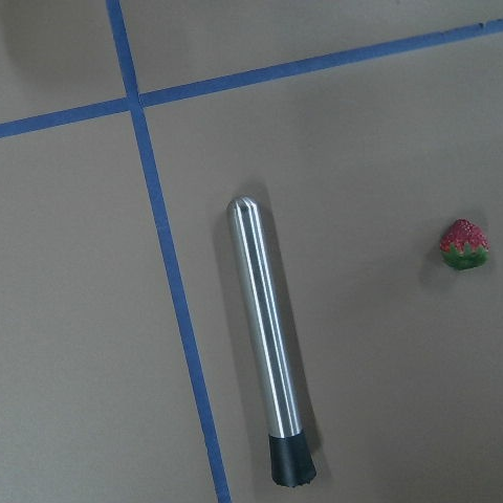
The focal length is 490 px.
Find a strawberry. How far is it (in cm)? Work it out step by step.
Location: (464, 245)
Endpoints: (452, 266), (478, 228)
Apparent size = √((478 - 452)² + (266 - 228)²) = 46 px
True size ≈ 3.3 cm
Depth = focal length · true size / apparent size = 490 · 3.3 / 46 = 35.2 cm
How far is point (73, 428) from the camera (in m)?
0.362
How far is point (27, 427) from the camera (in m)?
0.360
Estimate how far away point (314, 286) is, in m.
0.364
